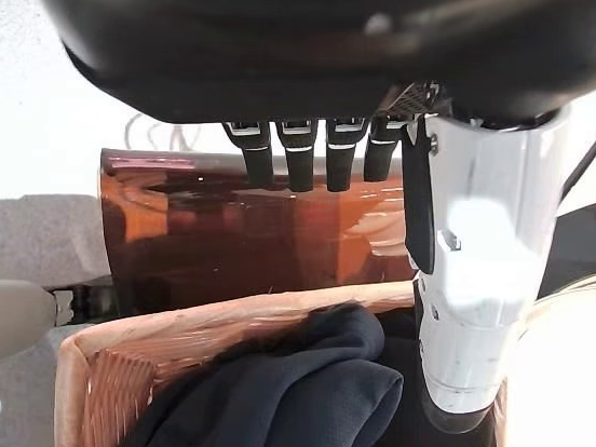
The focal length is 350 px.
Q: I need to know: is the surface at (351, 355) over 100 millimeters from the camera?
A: yes
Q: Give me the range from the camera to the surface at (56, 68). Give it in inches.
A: Looks like 16.1 inches.
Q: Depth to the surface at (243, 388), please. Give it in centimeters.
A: I'd say 16.2 centimeters.
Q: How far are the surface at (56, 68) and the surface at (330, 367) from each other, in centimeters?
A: That's roughly 45.9 centimeters.
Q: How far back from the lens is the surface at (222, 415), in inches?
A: It's 6.4 inches away.
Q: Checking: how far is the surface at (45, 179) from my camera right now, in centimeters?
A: Roughly 39.9 centimeters from the viewpoint.
